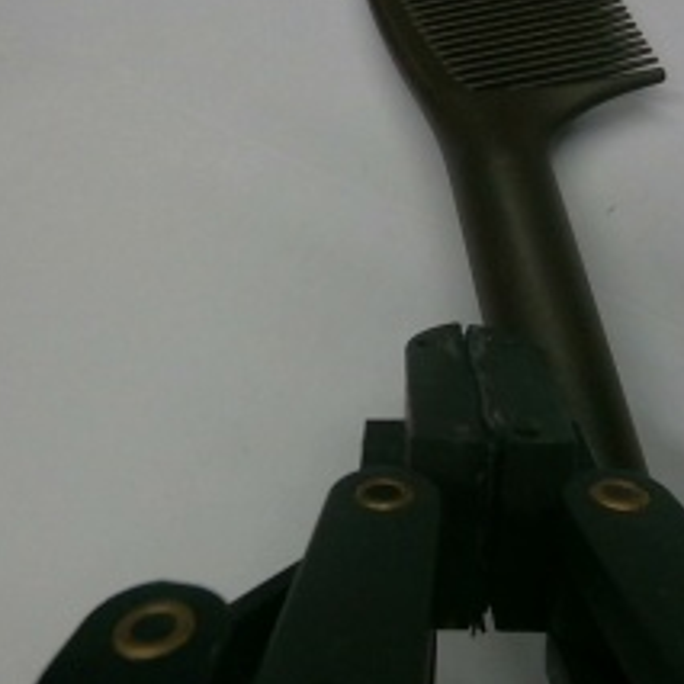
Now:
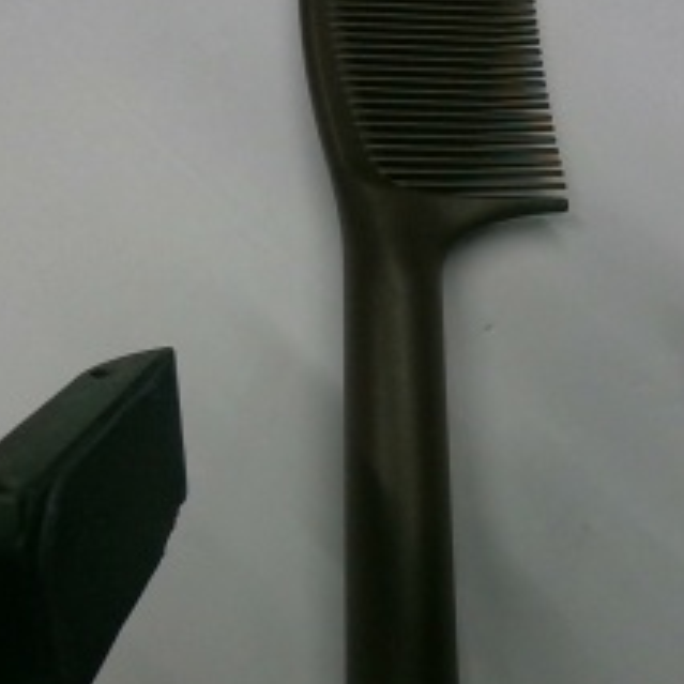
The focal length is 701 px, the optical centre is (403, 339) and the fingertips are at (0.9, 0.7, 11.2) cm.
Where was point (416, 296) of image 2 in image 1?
[523, 170]
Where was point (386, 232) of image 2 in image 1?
[484, 125]
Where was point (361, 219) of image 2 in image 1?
[456, 122]
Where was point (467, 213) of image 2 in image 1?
[561, 99]
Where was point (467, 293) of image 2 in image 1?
[581, 183]
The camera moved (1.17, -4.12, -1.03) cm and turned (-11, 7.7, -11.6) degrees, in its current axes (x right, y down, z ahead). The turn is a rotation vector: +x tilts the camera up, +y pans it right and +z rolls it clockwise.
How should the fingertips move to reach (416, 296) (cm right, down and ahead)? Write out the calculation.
Same point in image 1: (523, 170)
Lens distortion: small
Corrected for the turn = (523, 170) rotated by (11, -7.7, 11.6) degrees = (479, 44)
Parallax in y = 44 - 296 = -252 px
Pixels from centre = 44 - 339 = -295 px
Depth = (focal length × move down - pixels from centre × move ahead) / parallax = (701 × (-4.12) - (-295) × (-1.03)) / (-252) = (-2888.12 - 303.85) / (-252) = -3191.97 / (-252) = 12.7 cm
Right of the camera = (x - centre x) × depth / focal length = (416 - 403) × 12.7 / 701 = 0.2 cm
Down from the camera = (y - centre y) × depth / focal length = (296 - 339) × 12.7 / 701 = -0.8 cm
From the fingertips = (right, down, depth) - fingertips = (0.2, -0.8, 12.7) - (0.9, 0.7, 11.2) = (-0.7, -1.5, 1.5) cm
Would closing now pinch that exact spot? no
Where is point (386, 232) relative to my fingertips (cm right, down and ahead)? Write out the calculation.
Same point in image 1: (484, 125)
Lens distortion: small
Corrected for the turn = (484, 125) rotated by (11, -7.7, 11.6) degrees = (451, -16)
Parallax in y = -16 - 232 = -248 px
Pixels from centre = -16 - 339 = -355 px
Depth = (focal length × move down - pixels from centre × move ahead) / parallax = (701 × (-4.12) - (-355) × (-1.03)) / (-248) = (-2888.12 - 365.65) / (-248) = -3253.77 / (-248) = 13.1 cm
Right of the camera = (x - centre x) × depth / focal length = (386 - 403) × 13.1 / 701 = -0.3 cm
Down from the camera = (y - centre y) × depth / focal length = (232 - 339) × 13.1 / 701 = -2.0 cm
From the fingertips = (right, down, depth) - fingertips = (-0.3, -2.0, 13.1) - (0.9, 0.7, 11.2) = (-1.2, -2.7, 1.9) cm
Would closing now pinch that exact spot? no
